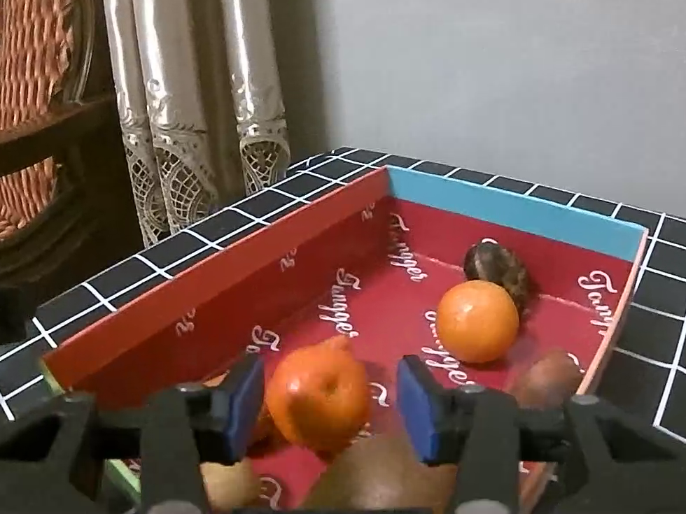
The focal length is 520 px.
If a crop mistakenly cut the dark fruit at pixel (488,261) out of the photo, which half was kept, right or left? left
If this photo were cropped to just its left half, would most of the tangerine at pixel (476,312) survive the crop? no
